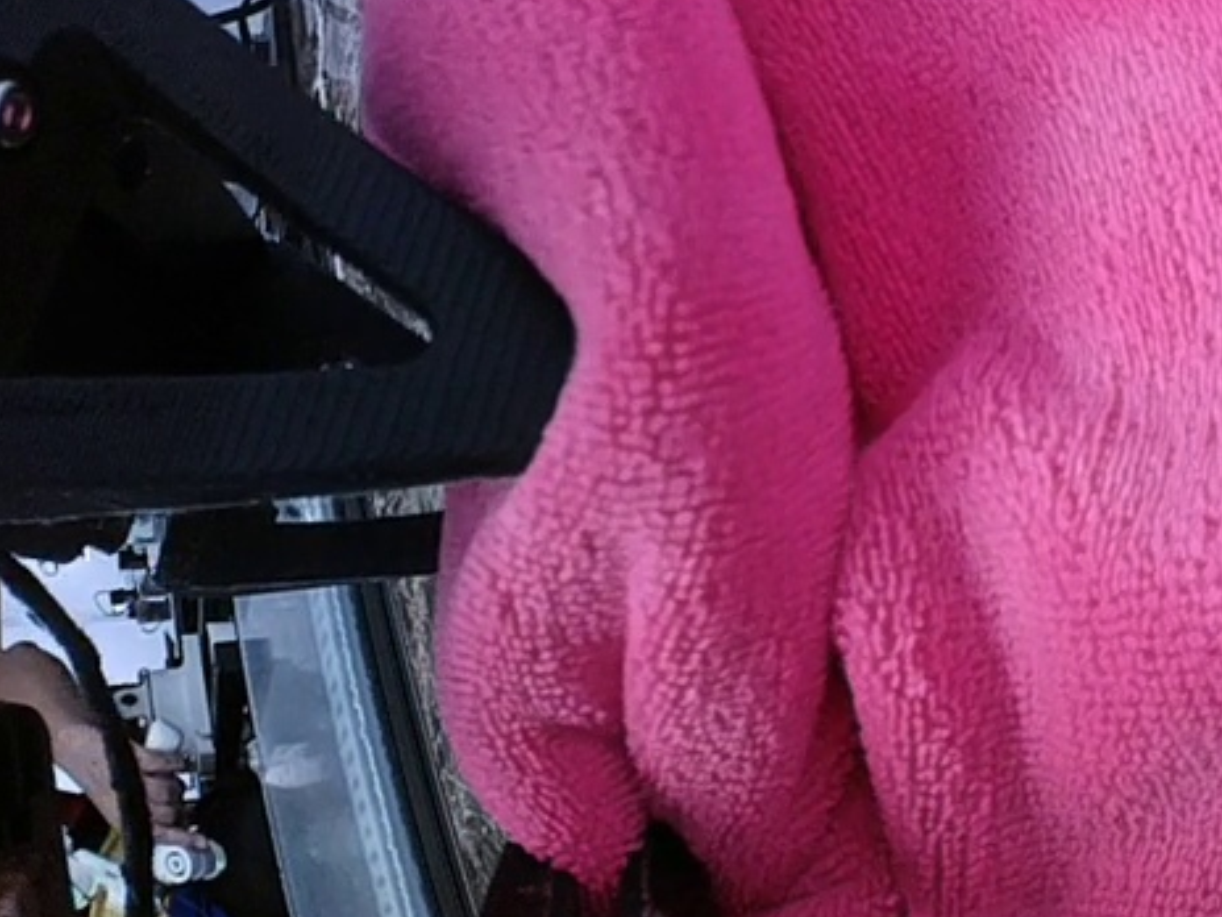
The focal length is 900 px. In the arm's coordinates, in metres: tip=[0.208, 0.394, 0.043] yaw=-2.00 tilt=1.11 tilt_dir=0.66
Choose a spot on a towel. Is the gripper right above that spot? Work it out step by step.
Towel: pixel (970, 552)
Spot straight below the gripper: (727, 802)
Gap right in the image ≈ 0.033 m
Gap up in the image ≈ 0.037 m
Image right, in the arm's axes = (cos(yaw), sin(yaw)) = (cos(-2.00), sin(-2.00)) = (-0.416, -0.909)
Image up, in the arm's axes = (-sin(yaw), cos(yaw)) = (0.909, -0.416)
Move = gap right · image right + gap up · image up = 0.033 · (-0.416, -0.909) + 0.037 · (0.909, -0.416) = (0.020, -0.045) m
Goal = tip + move = (0.208, 0.394) + (0.020, -0.045) = (0.228, 0.349) m
Length of the move = √(0.020² + (-0.045)²) = 0.049 m
Lined up (within 0.02 m)? 0.049 ≥ 0.02, so no
